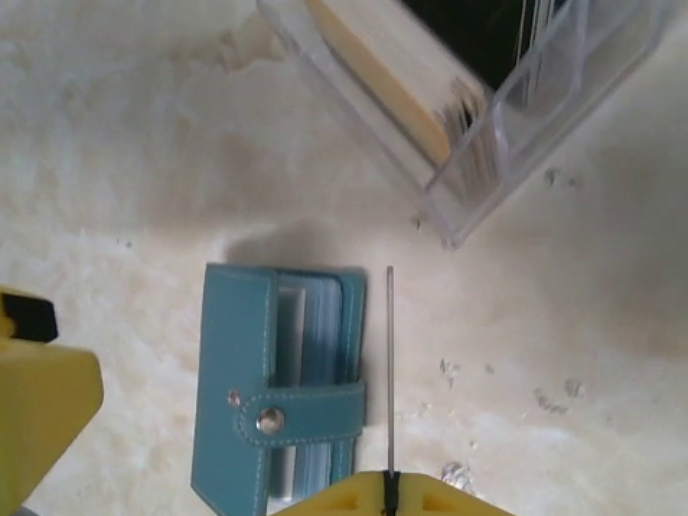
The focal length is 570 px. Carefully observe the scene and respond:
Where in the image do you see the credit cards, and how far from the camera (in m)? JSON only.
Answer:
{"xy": [462, 9], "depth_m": 0.167}

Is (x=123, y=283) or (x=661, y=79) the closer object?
(x=661, y=79)

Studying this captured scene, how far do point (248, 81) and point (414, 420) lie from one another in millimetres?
171

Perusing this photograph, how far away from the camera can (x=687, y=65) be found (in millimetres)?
167

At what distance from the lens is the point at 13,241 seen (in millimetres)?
391

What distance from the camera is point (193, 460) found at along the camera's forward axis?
260 millimetres

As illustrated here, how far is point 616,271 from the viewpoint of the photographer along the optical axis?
0.175m

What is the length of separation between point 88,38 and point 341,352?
0.254 m

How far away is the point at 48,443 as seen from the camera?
12.9 centimetres

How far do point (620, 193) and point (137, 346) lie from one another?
250 mm

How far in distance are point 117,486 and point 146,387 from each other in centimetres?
6.3

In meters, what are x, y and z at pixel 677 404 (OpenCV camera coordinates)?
(0.102, 0.045, 0.163)

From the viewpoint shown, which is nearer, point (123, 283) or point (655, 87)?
point (655, 87)

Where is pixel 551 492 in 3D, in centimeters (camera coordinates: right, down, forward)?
(7.0, 8.0, 18.3)

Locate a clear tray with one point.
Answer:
(468, 183)

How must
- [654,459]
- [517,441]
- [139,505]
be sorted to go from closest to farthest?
[654,459], [517,441], [139,505]

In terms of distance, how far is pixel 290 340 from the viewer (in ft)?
0.702

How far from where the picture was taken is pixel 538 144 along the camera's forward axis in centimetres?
19.3

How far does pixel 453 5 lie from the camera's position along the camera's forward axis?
169 millimetres
